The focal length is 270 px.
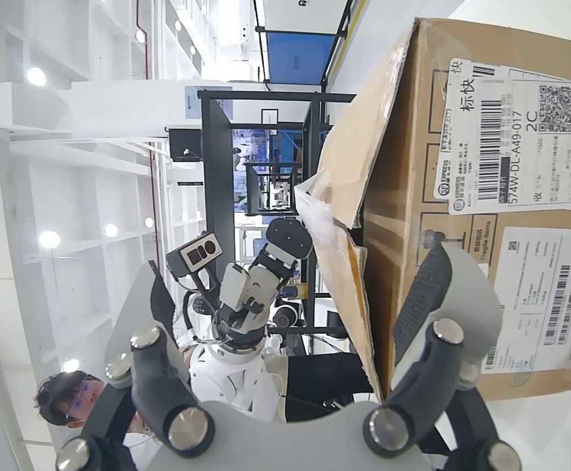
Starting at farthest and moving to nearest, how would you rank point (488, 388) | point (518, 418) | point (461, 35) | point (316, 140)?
1. point (316, 140)
2. point (518, 418)
3. point (488, 388)
4. point (461, 35)

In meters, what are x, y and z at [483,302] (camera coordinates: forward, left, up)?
(0.075, -0.058, -0.020)

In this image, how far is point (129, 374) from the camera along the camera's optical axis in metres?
0.08

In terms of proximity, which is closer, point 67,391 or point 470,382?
point 470,382

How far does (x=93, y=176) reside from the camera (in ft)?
14.21

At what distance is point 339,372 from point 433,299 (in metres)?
0.90

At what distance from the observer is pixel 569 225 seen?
15.0 centimetres

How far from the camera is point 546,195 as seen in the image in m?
0.15

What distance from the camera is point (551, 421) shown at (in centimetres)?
20.8

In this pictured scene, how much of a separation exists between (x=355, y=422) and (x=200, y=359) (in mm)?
362

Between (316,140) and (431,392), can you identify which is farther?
(316,140)

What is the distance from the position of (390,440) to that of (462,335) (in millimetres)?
36

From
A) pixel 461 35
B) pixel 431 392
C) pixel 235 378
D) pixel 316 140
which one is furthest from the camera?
pixel 316 140

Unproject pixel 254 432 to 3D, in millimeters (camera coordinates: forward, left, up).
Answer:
(59, 7, -43)

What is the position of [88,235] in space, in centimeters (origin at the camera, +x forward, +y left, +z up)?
(437.1, 309.9, -2.2)

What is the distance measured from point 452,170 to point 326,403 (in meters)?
0.88

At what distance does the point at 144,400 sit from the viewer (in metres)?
0.07

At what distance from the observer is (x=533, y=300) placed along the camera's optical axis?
0.16 m

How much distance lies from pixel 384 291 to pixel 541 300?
102mm

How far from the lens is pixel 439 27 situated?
130 mm

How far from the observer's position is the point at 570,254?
0.15 meters

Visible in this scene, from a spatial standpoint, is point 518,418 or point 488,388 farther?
point 518,418

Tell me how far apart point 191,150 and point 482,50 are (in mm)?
4169
